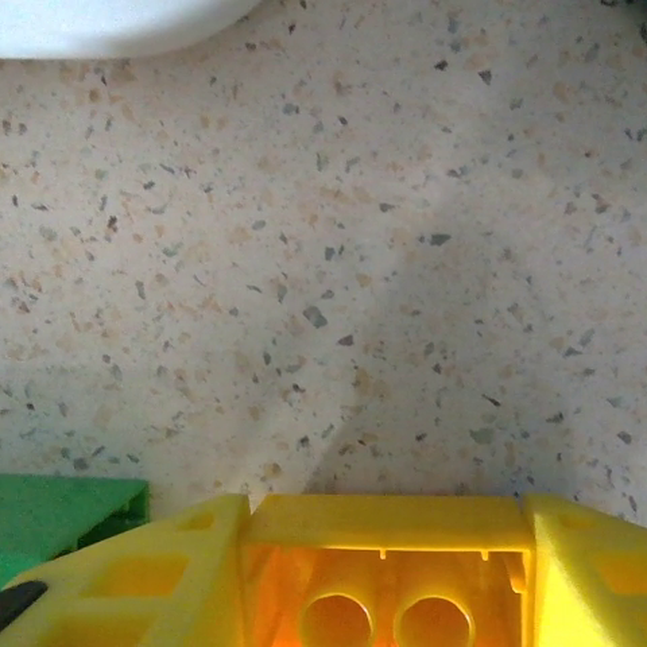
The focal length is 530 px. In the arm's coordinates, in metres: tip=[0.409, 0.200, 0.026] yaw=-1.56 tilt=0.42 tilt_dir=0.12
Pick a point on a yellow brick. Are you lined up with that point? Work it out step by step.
Yellow brick: at (391, 573)
Going straight down, the gripper lands at: (387, 524)
Error right in the picture ≈ 0.001 m
Error up in the picture ≈ -0.007 m
Picture right, in the arm's axes = (cos(yaw), sin(yaw)) = (cos(-1.56), sin(-1.56)) = (0.011, -1.000)
Picture up, in the arm's axes = (-sin(yaw), cos(yaw)) = (1.000, 0.011)
Move = error right * picture right + error up * picture up = 0.001 * (0.011, -1.000) + (-0.007) * (1.000, 0.011) = (-0.007, -0.001) m
Target = tip + move = (0.409, 0.200) + (-0.007, -0.001) = (0.402, 0.199) m
Length of the move = sqrt((-0.007)^2 + (-0.001)^2) = 0.007 m
Lined up (within 0.02 m)? 0.007 < 0.02, so yes
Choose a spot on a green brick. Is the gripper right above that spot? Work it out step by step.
Green brick: at (27, 531)
Going straight down, the gripper lands at: (387, 524)
Error right in the picture ≈ -0.059 m
Error up in the picture ≈ 0.002 m
Picture right, in the arm's axes = (cos(yaw), sin(yaw)) = (cos(-1.56), sin(-1.56)) = (0.011, -1.000)
Picture up, in the arm's axes = (-sin(yaw), cos(yaw)) = (1.000, 0.011)
Move = error right * picture right + error up * picture up = -0.059 * (0.011, -1.000) + 0.002 * (1.000, 0.011) = (0.001, 0.059) m
Target = tip + move = (0.409, 0.200) + (0.001, 0.059) = (0.410, 0.259) m
Length of the move = sqrt(0.001^2 + 0.059^2) = 0.059 m
Lined up (within 0.02 m)? 0.059 >= 0.02, so no
